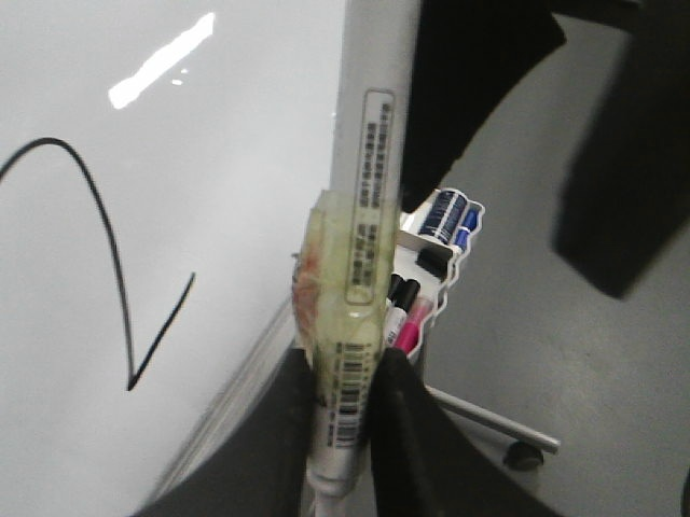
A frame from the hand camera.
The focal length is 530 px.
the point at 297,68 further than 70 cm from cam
Nope

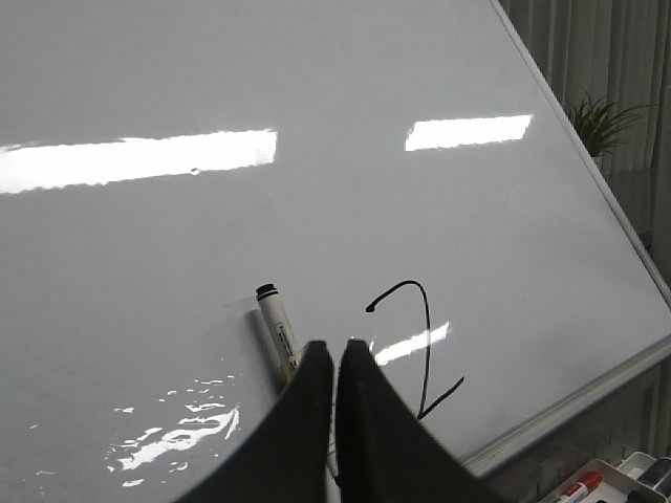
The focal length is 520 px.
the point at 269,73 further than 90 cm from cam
Nope

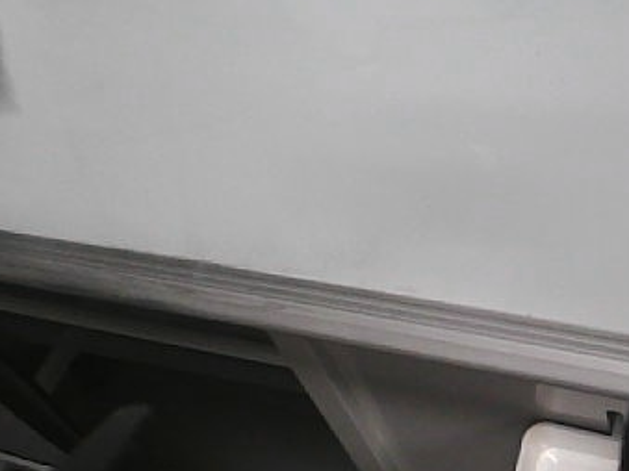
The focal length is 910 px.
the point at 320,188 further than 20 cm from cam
Yep

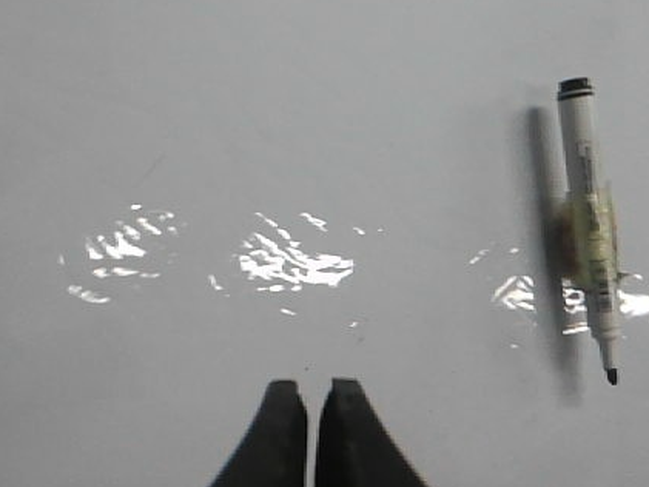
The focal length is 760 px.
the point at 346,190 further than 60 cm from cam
Nope

